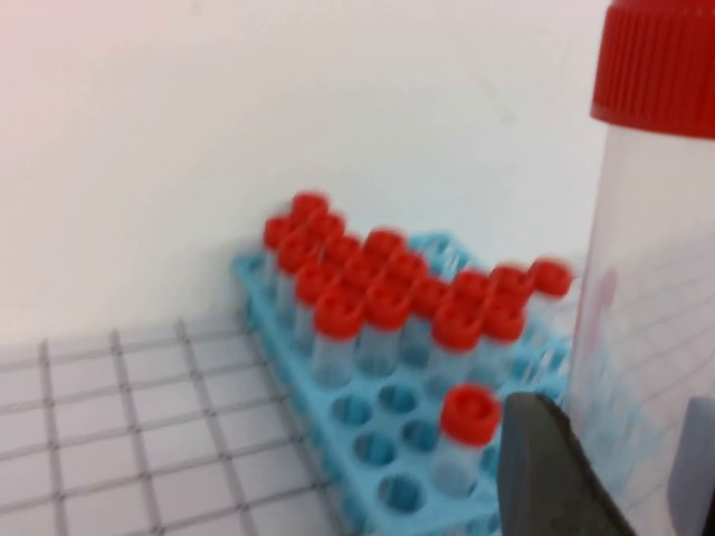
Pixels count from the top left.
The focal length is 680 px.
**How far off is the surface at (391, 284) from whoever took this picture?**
around 44.9 cm

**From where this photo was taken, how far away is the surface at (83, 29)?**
around 39.4 cm

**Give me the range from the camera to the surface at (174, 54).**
around 42.5 cm

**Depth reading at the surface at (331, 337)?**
around 41.5 cm

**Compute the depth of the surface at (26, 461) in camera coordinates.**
around 40.9 cm

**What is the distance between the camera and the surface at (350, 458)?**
around 38.6 cm

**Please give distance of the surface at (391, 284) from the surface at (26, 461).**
around 24.7 cm

